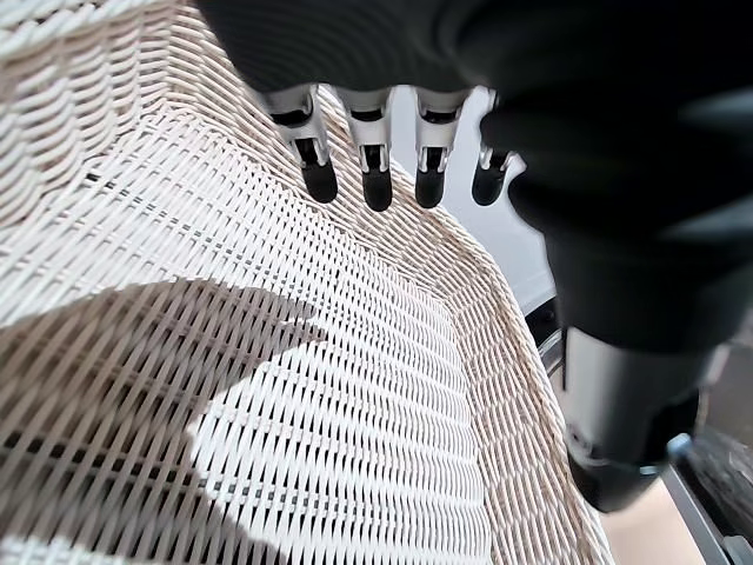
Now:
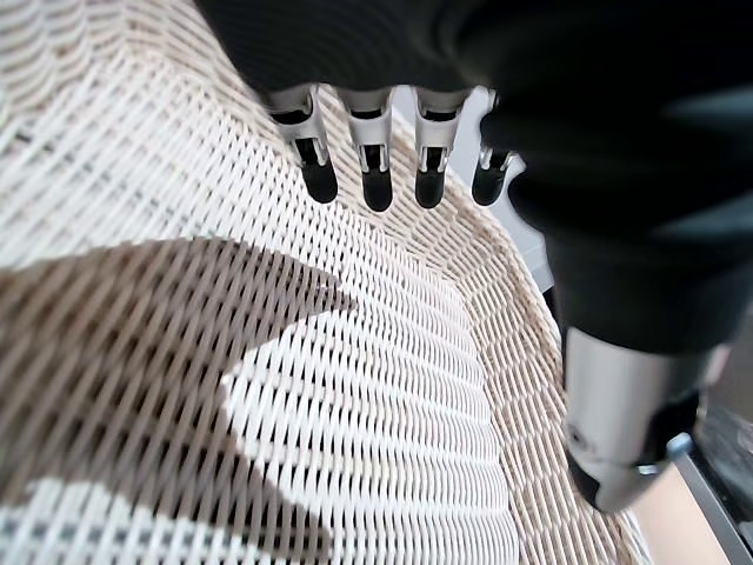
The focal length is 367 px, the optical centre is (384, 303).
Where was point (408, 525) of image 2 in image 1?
[385, 501]
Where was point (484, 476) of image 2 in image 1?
[464, 472]
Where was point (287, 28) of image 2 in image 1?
on the gripper
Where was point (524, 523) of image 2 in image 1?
[496, 516]
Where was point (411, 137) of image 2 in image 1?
[400, 174]
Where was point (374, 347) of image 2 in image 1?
[363, 352]
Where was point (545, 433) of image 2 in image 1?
[518, 435]
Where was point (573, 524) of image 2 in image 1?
[540, 517]
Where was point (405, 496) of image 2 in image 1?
[383, 477]
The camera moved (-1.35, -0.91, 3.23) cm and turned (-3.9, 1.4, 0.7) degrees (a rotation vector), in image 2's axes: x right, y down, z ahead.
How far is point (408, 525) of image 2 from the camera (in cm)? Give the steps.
In image 1: (385, 501)
Lens distortion: small
Corrected for the turn = (385, 501) rotated by (3.9, -1.4, -0.7) degrees = (378, 470)
Shift in y = 470 - 525 = -55 px
Pixels from centre = 470 - 303 = 167 px
Depth = (focal length × move down - pixels from centre × move ahead) / shift = (367 × (-0.91) - 167 × 3.23) / (-55) = (-333.97 - 539.41) / (-55) = -873.38 / (-55) = 15.9 cm
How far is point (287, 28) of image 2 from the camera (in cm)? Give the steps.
In image 1: it moves with the camera, so can't triangulate
Depth by eye ≈ 6.3 cm
